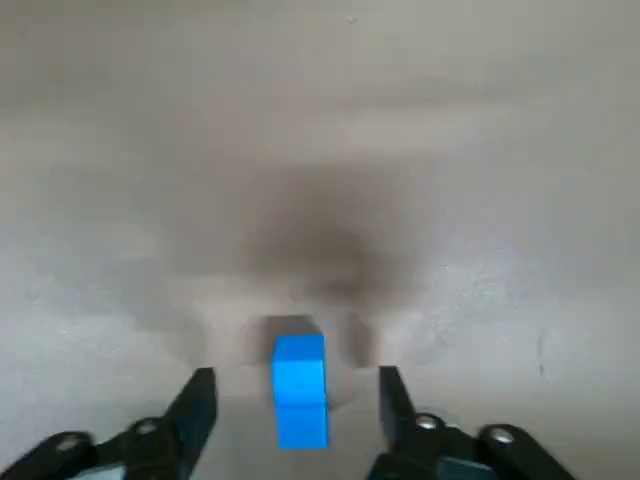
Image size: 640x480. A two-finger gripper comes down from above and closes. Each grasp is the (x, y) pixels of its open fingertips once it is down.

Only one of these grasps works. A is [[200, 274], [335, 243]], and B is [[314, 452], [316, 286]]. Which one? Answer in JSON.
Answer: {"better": "B", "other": "misses"}

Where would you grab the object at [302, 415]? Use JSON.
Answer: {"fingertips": [[254, 375], [352, 373]]}

